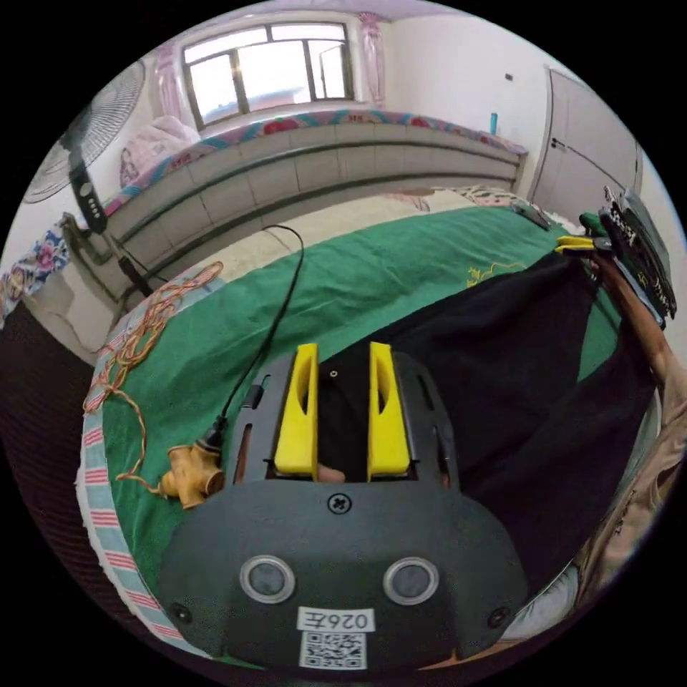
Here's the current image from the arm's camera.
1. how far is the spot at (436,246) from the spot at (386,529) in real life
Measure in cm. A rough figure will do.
46 centimeters
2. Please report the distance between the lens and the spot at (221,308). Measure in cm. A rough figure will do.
32 centimeters
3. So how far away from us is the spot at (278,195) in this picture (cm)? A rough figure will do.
77 centimeters
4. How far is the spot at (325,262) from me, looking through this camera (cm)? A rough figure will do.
35 centimeters
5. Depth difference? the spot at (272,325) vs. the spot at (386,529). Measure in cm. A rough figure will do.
25 centimeters
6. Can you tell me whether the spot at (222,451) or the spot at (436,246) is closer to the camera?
the spot at (222,451)
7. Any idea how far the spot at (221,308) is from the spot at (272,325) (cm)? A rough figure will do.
12 centimeters
